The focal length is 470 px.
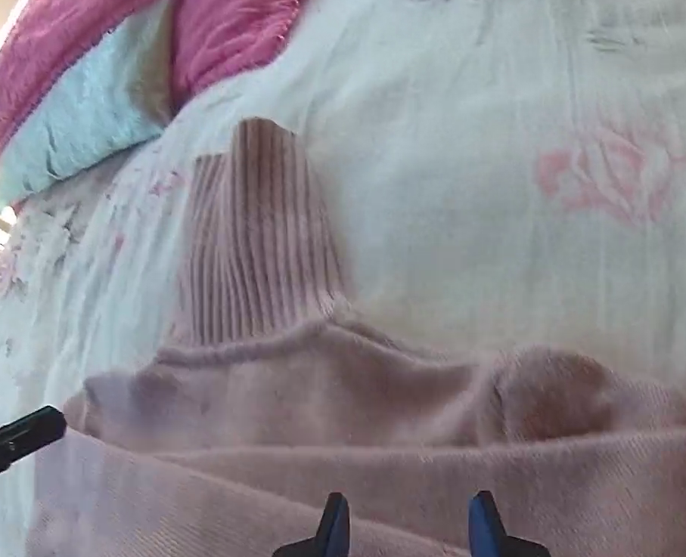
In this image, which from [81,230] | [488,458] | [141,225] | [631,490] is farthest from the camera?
[81,230]

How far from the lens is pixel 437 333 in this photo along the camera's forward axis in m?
0.208

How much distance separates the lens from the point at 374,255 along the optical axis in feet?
0.804

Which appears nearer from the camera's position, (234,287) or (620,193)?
(620,193)

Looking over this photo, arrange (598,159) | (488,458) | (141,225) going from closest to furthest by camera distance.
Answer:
(488,458) → (598,159) → (141,225)

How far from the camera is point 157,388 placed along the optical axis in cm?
29.1

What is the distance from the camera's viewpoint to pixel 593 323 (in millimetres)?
171

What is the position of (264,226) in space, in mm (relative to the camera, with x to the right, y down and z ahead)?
(-46, -31, 269)

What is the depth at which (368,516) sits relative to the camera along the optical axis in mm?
182

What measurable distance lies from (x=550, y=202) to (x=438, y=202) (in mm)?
58

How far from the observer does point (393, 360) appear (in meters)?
0.202

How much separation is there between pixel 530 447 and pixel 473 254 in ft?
0.321

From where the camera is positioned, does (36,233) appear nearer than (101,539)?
No

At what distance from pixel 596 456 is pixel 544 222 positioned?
0.112 m

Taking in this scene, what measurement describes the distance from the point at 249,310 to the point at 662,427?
21.7 centimetres

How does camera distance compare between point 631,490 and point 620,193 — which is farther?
point 620,193

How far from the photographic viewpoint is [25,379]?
1.434 feet

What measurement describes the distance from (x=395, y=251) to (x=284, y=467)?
12.3 centimetres

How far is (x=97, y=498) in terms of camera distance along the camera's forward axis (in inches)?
11.35

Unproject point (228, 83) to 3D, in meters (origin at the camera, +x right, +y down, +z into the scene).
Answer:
(-0.113, -0.193, 0.415)

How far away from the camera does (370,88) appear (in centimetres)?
30.5

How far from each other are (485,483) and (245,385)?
0.476 feet

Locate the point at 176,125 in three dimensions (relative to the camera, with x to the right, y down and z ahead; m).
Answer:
(-0.168, -0.160, 0.430)
